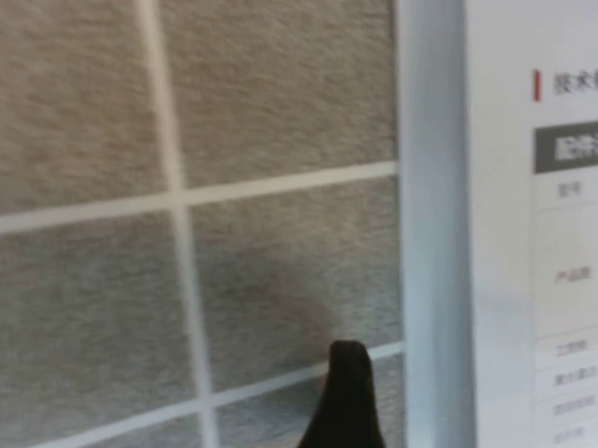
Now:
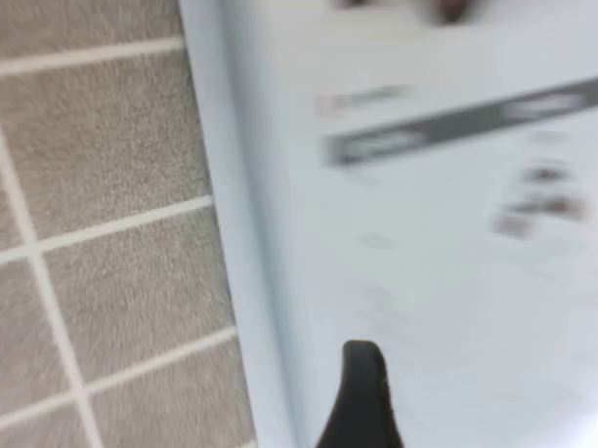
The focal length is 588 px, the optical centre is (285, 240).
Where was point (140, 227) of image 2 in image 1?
[309, 191]
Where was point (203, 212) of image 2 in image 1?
[388, 182]
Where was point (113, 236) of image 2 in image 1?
[276, 198]
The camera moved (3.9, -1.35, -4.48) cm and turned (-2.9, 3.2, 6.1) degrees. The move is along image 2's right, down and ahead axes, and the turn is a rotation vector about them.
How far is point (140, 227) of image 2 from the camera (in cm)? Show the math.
Same point in image 1: (309, 191)
Lens distortion: small
Without the rotation = (309, 191) rotated by (2.9, -3.2, -6.1) degrees = (269, 160)
Shift in x = 269 - 140 = 129 px
Pixels from centre = 269 - 285 = -16 px
Depth = (focal length × move right - pixels from centre × move ahead) / shift = (588 × 3.9 - (-16) × (-4.48)) / 129 = (2293.2 - 71.68) / 129 = 2221.52 / 129 = 17.2 cm
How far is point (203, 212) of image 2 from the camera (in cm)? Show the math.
Same point in image 1: (388, 182)
Lens distortion: small
Without the rotation = (388, 182) rotated by (2.9, -3.2, -6.1) degrees = (347, 144)
Shift in x = 347 - 203 = 144 px
Pixels from centre = 347 - 285 = 62 px
Depth = (focal length × move right - pixels from centre × move ahead) / shift = (588 × 3.9 - 62 × (-4.48)) / 144 = (2293.2 - (-277.76)) / 144 = 2570.96 / 144 = 17.9 cm
